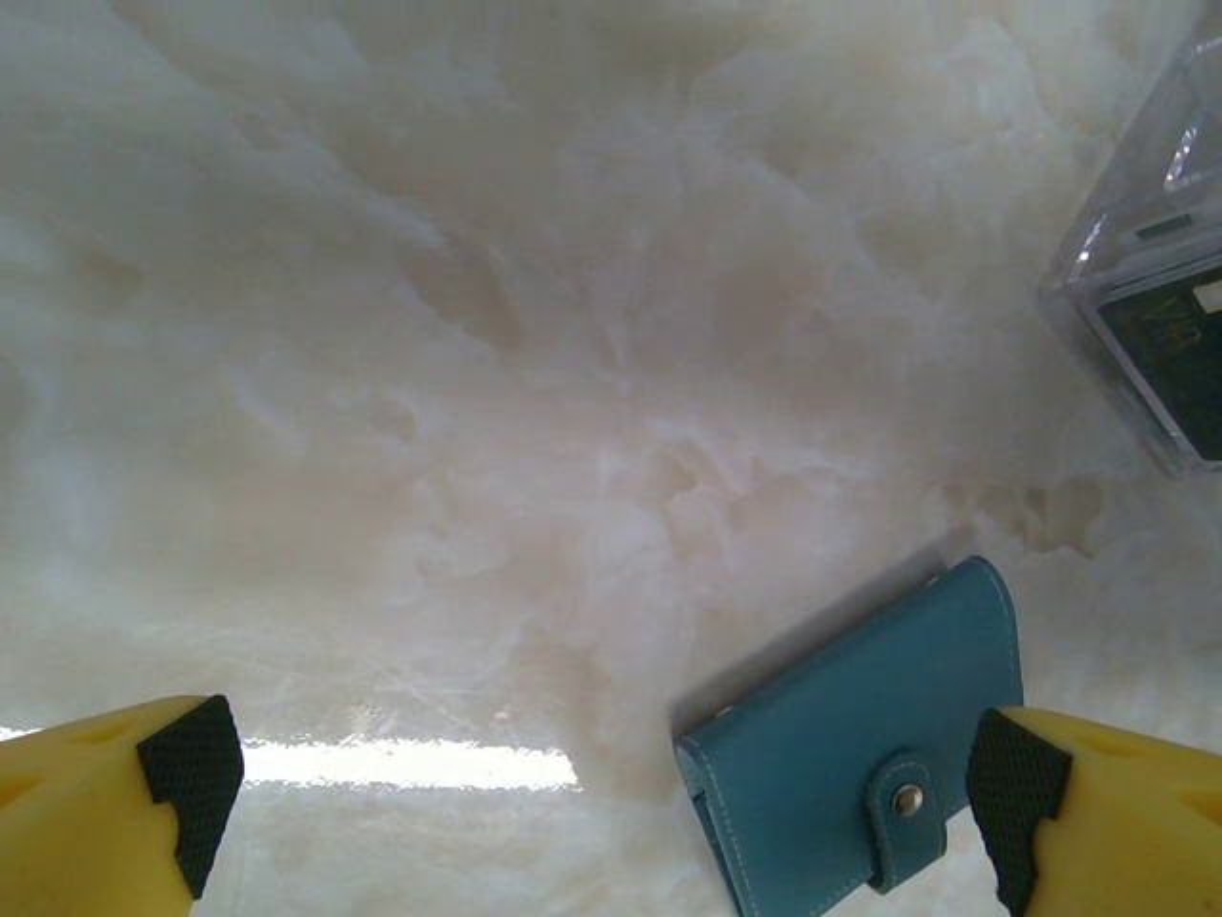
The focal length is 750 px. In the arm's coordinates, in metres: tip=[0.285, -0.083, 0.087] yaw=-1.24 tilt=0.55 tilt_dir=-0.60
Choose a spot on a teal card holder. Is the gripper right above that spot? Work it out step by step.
Teal card holder: pixel (825, 782)
Going straight down, the gripper lands at: (446, 579)
Gap right in the image ≈ 0.096 m
Gap up in the image ≈ -0.063 m
Image right, in the arm's axes = (cos(yaw), sin(yaw)) = (cos(-1.24), sin(-1.24)) = (0.325, -0.946)
Image up, in the arm's axes = (-sin(yaw), cos(yaw)) = (0.946, 0.325)
Move = gap right * image right + gap up * image up = 0.096 * (0.325, -0.946) + (-0.063) * (0.946, 0.325) = (-0.028, -0.111) m
New position = tip + move = (0.285, -0.083) + (-0.028, -0.111) = (0.257, -0.194) m
Length of the move = sqrt((-0.028)^2 + (-0.111)^2) = 0.114 m
Lined up (within 0.02 m)? 0.114 >= 0.02, so no
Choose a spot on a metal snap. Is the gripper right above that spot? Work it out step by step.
Metal snap: pixel (905, 803)
Going straight down, the gripper lands at: (446, 579)
Gap right in the image ≈ 0.121 m
Gap up in the image ≈ -0.073 m
Image right, in the arm's axes = (cos(yaw), sin(yaw)) = (cos(-1.24), sin(-1.24)) = (0.325, -0.946)
Image up, in the arm's axes = (-sin(yaw), cos(yaw)) = (0.946, 0.325)
Move = gap right * image right + gap up * image up = 0.121 * (0.325, -0.946) + (-0.073) * (0.946, 0.325) = (-0.030, -0.138) m
New position = tip + move = (0.285, -0.083) + (-0.030, -0.138) = (0.255, -0.221) m
Length of the move = sqrt((-0.030)^2 + (-0.138)^2) = 0.141 m
Lined up (within 0.02 m)? 0.141 >= 0.02, so no
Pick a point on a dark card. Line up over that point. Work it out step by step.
Dark card: pixel (1169, 325)
Going straight down, the gripper lands at: (446, 579)
Gap right in the image ≈ 0.206 m
Gap up in the image ≈ 0.059 m
Image right, in the arm's axes = (cos(yaw), sin(yaw)) = (cos(-1.24), sin(-1.24)) = (0.325, -0.946)
Image up, in the arm's axes = (-sin(yaw), cos(yaw)) = (0.946, 0.325)
Move = gap right * image right + gap up * image up = 0.206 * (0.325, -0.946) + 0.059 * (0.946, 0.325) = (0.123, -0.176) m
New position = tip + move = (0.285, -0.083) + (0.123, -0.176) = (0.408, -0.259) m
Length of the move = sqrt(0.123^2 + (-0.176)^2) = 0.215 m
Lined up to begin with (within 0.02 m)? 0.215 >= 0.02, so no
